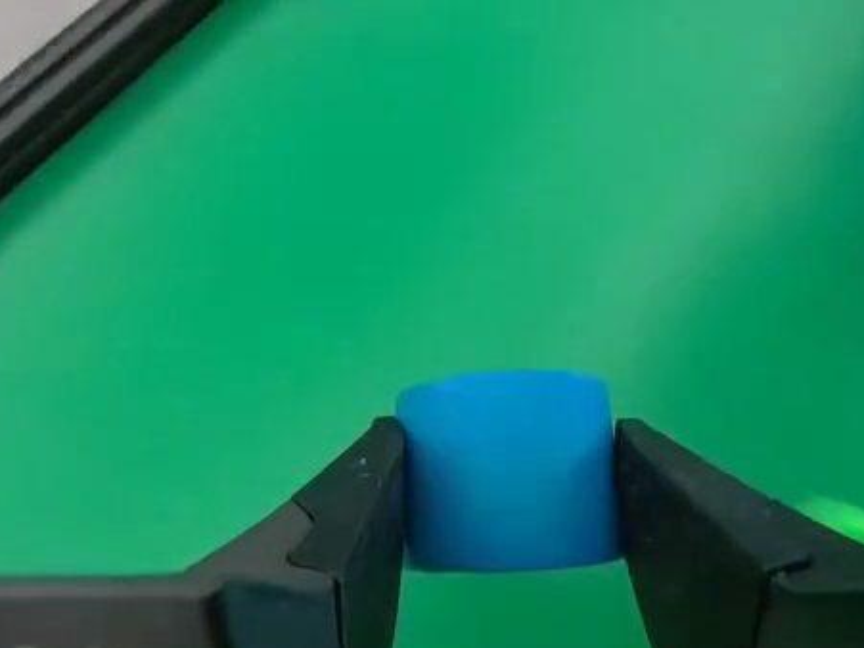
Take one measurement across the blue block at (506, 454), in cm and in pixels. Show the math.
Physical span ≈ 3.1 cm
Edges: (502, 373), (513, 570)
Apparent span = sqrt((513 - 502)^2 + (570 - 373)^2) = 197 px
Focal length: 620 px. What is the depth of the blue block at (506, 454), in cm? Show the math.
Depth = focal length * physical span / apparent span = 620 * 3.1 / 197 = 9.8 cm
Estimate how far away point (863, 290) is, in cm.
21.7
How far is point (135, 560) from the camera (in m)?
0.190
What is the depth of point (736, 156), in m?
0.238
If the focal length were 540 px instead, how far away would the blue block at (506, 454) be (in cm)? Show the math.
Depth = focal length * physical span / apparent span = 540 * 3.1 / 197 = 8.5 cm
